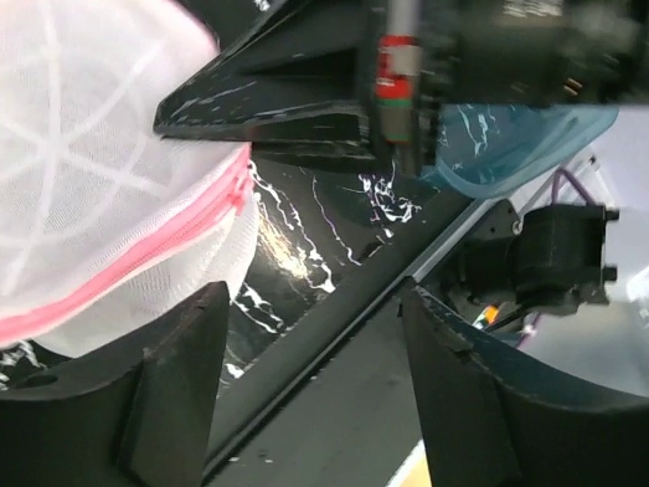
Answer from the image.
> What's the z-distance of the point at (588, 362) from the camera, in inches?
23.5 inches.
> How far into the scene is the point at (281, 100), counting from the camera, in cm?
16.4 centimetres.
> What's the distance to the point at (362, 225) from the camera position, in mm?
442 millimetres.
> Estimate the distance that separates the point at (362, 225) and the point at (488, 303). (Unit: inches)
6.3 inches.
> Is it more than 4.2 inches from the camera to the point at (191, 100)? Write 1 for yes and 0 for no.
1
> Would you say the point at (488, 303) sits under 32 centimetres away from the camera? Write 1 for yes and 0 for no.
0
